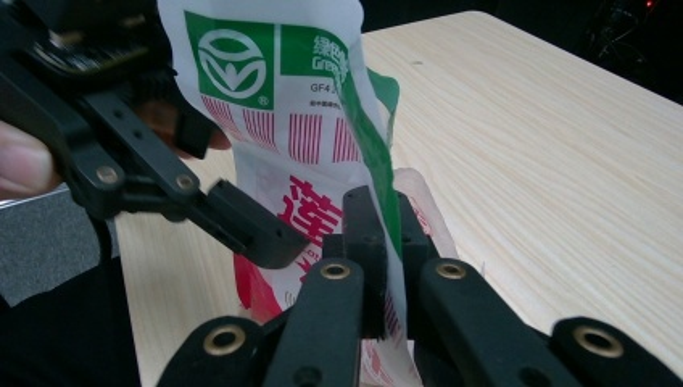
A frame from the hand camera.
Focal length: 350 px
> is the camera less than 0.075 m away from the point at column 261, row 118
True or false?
False.
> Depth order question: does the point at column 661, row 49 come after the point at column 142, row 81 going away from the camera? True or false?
True.
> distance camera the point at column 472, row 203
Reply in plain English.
The point at column 472, row 203 appears at a camera distance of 0.298 m.
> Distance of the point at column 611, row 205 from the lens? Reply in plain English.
The point at column 611, row 205 sits 0.301 m from the camera.
